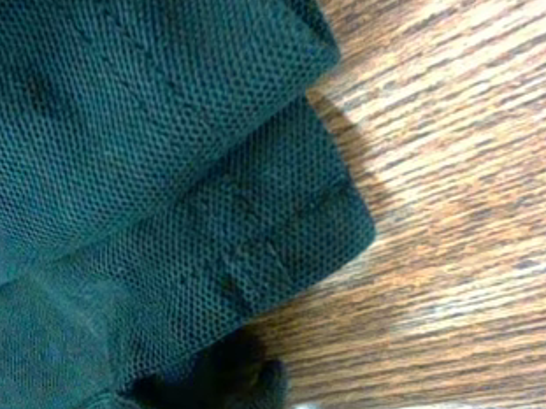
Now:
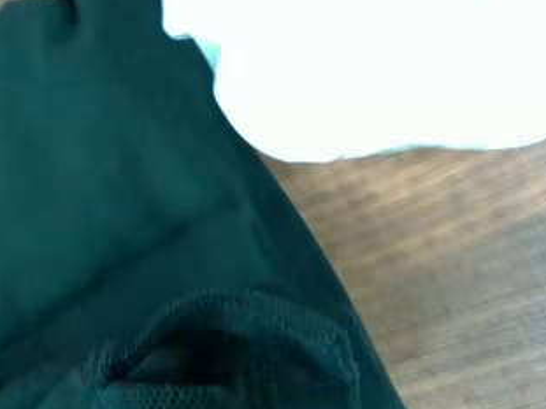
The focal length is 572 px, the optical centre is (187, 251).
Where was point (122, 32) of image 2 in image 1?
out of view
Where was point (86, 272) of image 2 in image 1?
out of view
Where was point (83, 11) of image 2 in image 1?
out of view
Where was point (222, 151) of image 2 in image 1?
out of view
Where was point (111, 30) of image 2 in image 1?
out of view
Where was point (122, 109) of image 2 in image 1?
out of view
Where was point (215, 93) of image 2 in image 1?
out of view
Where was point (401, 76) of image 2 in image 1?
out of view
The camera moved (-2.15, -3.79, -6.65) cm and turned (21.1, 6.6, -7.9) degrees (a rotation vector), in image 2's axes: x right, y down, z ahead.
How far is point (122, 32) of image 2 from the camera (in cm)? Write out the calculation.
Same point in image 1: out of view, so can't triangulate
Estimated depth ~ 16.2 cm
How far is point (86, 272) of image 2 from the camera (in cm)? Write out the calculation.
Same point in image 1: out of view, so can't triangulate
Estimated depth ~ 16.6 cm
